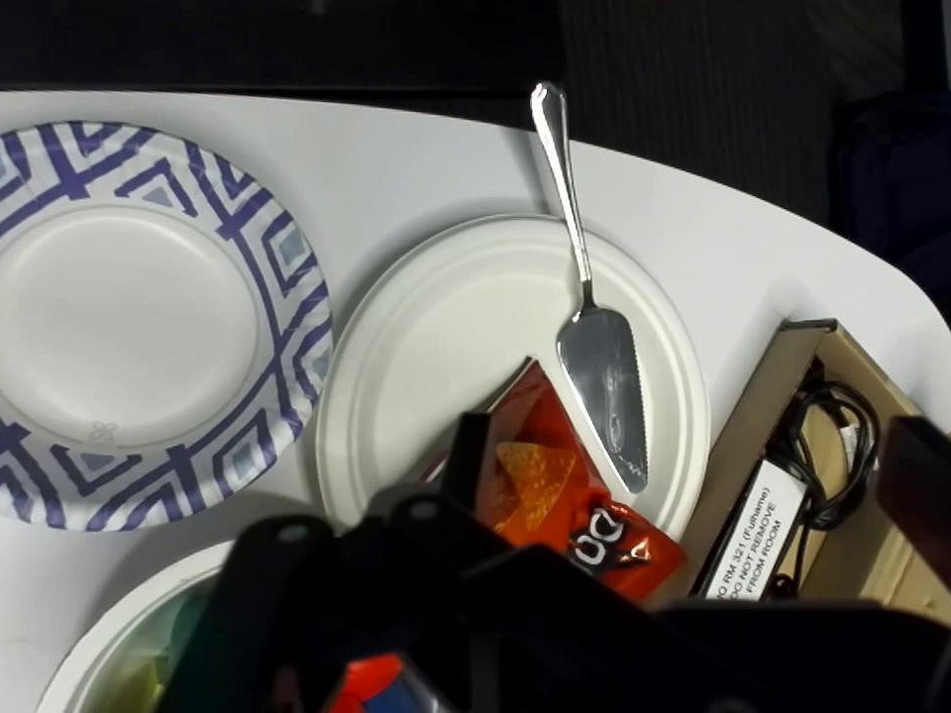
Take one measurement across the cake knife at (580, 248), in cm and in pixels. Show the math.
True span ≈ 20.5 cm
Edge pixels: (554, 84), (616, 474)
Span in the image = √((616 − 554)² + (474 − 84)²) = 395 px
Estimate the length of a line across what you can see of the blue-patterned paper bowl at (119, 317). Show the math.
True span ≈ 14.6 cm
Edge pixels: (120, 124), (120, 529)
Span in the image = 529 − 124 = 405 px
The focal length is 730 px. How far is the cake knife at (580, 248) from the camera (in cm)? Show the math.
Depth = focal length × true span ÷ span in the image = 730 × 20.5 ÷ 395 = 37.9 cm
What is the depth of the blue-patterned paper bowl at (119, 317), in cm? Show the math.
Depth = focal length × true span ÷ span in the image = 730 × 14.6 ÷ 405 = 26.3 cm
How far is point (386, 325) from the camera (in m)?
0.330
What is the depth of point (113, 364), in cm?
29.1
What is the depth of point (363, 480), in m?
0.324
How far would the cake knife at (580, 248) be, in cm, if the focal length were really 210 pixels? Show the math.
Depth = focal length × true span ÷ span in the image = 210 × 20.5 ÷ 395 = 10.9 cm
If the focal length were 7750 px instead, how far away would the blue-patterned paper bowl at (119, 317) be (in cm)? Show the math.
Depth = focal length × true span ÷ span in the image = 7750 × 14.6 ÷ 405 = 279.4 cm
